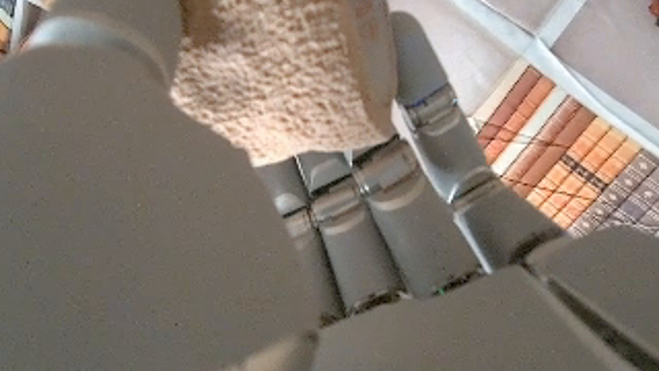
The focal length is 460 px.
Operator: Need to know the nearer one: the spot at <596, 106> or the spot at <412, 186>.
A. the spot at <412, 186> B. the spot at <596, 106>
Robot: A
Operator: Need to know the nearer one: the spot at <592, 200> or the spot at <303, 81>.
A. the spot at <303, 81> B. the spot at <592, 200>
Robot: A
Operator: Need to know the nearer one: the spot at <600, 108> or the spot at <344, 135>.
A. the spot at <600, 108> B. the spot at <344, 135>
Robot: B
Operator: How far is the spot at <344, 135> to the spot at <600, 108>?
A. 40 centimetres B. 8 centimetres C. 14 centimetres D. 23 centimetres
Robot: A
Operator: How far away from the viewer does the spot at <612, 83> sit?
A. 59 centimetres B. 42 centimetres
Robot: B
